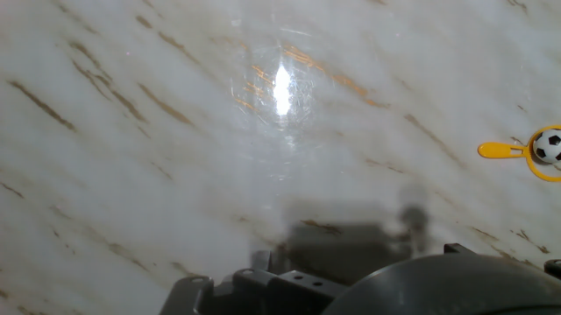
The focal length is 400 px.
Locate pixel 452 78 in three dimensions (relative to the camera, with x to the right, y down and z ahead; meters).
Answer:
(0.177, -0.086, 0.423)

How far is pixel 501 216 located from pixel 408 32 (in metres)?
0.220

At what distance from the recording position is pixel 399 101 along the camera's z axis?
423 mm

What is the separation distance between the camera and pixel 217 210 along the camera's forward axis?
0.425 meters

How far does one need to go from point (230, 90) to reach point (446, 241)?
0.282m

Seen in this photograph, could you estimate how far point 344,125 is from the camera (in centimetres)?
42.4

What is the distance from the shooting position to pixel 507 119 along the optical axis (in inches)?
16.68

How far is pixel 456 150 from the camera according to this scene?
16.71 inches

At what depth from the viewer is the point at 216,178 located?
1.392 feet

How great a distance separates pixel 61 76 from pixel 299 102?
9.96 inches

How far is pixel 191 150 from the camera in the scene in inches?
16.68

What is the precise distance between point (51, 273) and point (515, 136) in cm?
51.6

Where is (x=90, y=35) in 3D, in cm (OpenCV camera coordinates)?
(-20.7, -13.1, 42.1)

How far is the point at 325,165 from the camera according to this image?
42.5cm

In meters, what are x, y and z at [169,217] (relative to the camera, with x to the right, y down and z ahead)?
(-0.124, 0.062, 0.424)

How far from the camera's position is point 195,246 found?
1.394 ft

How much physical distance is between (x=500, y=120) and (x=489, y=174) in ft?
0.194

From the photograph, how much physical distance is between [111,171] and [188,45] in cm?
15.6
